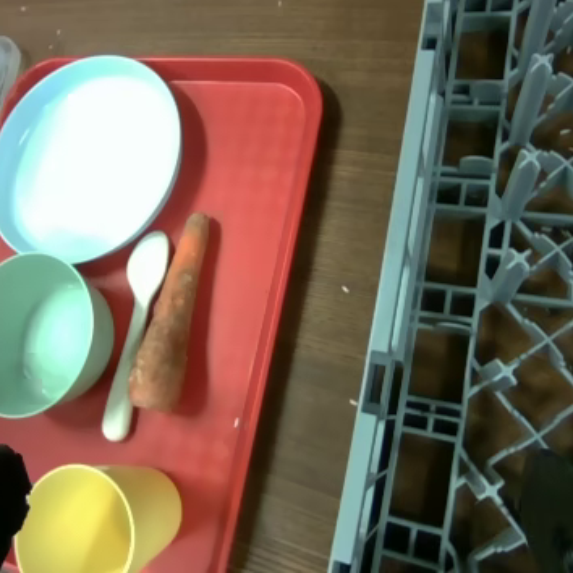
Q: State the lateral offset of the red tray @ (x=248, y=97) with respect to the gripper tips.
A: 0.019m to the left
Q: Which of the cup @ (x=104, y=517) and the bowl @ (x=36, y=327) is closer to the fingertips of the robot arm?
A: the cup
Q: How far does the arm still need to advance before the fingertips are even with the red tray?
A: 0.365m
